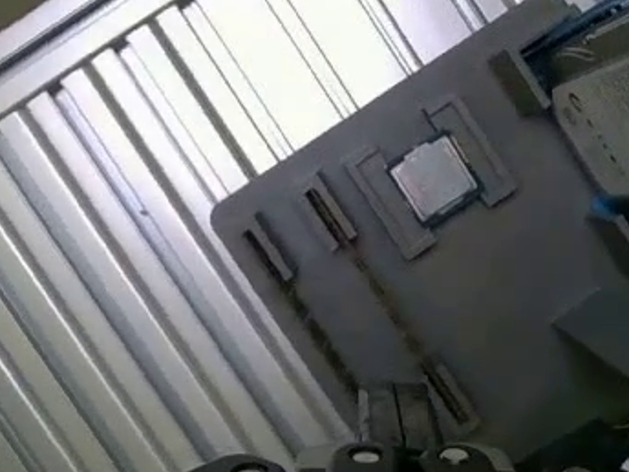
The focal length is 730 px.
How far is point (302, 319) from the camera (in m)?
0.363
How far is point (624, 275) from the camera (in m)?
0.362
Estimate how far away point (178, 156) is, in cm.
36.7
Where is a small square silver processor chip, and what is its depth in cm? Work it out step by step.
Location: (432, 176)
Edges: (417, 149), (452, 208)
Apparent size = sqrt((452 - 417)^2 + (208 - 149)^2) = 69 px
Actual size ≈ 3.4 cm
Depth = focal length * actual size / apparent size = 730 * 3.4 / 69 = 36.0 cm
